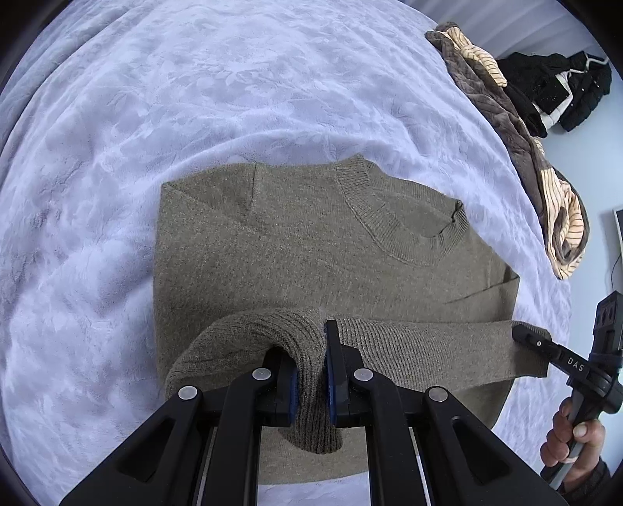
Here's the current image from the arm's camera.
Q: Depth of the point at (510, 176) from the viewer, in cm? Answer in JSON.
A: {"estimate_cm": 34.4}
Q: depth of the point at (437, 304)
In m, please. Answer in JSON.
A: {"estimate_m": 0.243}
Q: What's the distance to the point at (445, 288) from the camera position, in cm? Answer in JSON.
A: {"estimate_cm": 24.7}
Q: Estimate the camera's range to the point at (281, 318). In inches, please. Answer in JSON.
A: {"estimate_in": 4.2}
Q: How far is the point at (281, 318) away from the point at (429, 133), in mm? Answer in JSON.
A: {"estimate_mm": 345}
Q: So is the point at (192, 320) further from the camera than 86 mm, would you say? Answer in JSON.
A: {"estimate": true}
